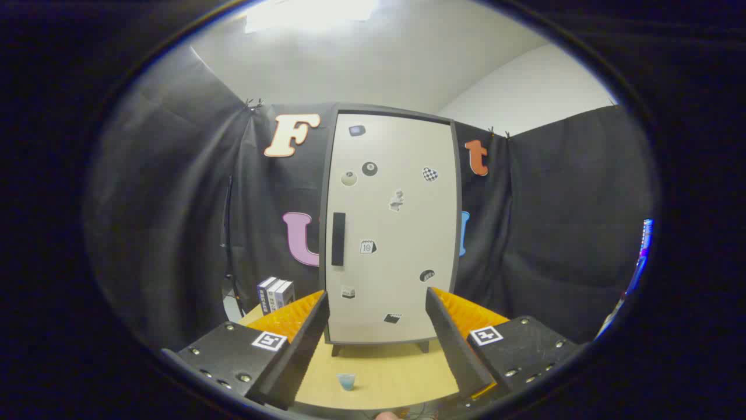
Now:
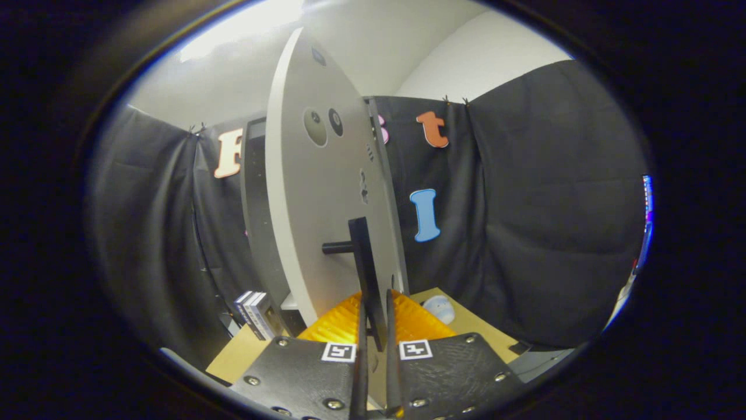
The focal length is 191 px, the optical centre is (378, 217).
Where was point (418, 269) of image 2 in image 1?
hidden
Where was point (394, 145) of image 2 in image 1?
hidden
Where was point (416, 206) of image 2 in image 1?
hidden
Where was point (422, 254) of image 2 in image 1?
hidden
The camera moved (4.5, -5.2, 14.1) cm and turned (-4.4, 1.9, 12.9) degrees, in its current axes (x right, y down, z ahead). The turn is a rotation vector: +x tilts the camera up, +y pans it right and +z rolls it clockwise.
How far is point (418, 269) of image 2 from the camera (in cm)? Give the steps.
In image 1: hidden, so can't triangulate
Depth by eye ≈ 99.2 cm
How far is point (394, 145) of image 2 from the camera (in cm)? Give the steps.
In image 1: hidden, so can't triangulate
Depth by eye ≈ 92.1 cm
